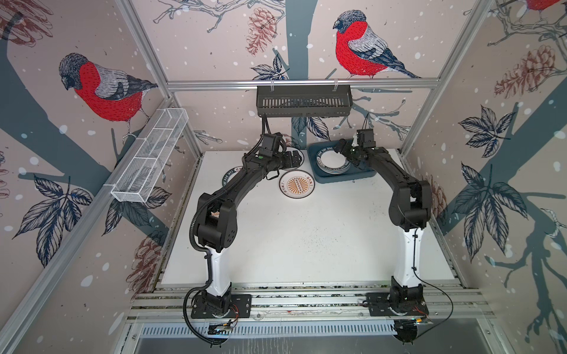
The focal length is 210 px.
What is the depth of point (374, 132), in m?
1.154
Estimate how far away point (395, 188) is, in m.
0.592
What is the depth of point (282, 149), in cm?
80.4
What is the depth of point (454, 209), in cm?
87.7
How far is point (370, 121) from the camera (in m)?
1.135
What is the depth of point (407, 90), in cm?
99.0
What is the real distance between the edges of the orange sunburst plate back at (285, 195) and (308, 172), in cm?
17.8
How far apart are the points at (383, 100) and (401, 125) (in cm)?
20.4
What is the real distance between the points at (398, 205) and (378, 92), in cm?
63.0
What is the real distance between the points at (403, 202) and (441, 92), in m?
0.675
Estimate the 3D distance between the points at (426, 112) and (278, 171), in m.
0.791
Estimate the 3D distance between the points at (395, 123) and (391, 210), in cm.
67.7
